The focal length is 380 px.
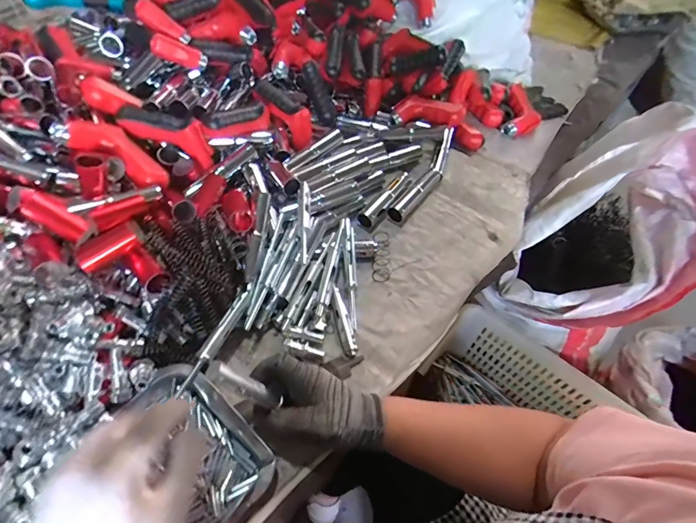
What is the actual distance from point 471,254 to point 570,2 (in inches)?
42.59

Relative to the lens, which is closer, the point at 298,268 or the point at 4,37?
the point at 298,268

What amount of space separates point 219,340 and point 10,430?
0.667 ft

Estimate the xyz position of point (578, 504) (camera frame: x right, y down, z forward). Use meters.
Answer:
(0.149, 0.157, 0.246)

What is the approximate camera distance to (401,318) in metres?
0.50

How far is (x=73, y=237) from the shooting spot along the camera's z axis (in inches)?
16.42

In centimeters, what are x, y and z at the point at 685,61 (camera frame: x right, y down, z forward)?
(109.0, -64.5, 122.8)

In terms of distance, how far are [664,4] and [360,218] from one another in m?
1.03

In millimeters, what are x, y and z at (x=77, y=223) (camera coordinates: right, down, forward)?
(-299, -42, 421)

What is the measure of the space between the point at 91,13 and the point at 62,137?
28.43 inches

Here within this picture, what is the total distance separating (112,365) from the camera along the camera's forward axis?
15.36 inches

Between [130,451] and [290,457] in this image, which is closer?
[130,451]

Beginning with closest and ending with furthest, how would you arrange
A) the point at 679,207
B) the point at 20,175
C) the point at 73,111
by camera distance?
the point at 20,175, the point at 73,111, the point at 679,207

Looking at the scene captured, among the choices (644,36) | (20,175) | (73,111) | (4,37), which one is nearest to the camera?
(20,175)

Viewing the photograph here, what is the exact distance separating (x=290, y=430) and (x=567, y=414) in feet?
2.56

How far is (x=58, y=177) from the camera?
18.86 inches

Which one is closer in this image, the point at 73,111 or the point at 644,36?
the point at 73,111

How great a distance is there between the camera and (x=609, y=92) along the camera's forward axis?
94.7 cm

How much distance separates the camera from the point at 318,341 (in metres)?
0.47

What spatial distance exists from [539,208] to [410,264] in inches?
12.64

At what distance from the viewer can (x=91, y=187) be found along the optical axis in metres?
0.47

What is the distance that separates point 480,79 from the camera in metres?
0.79

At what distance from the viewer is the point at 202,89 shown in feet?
2.20
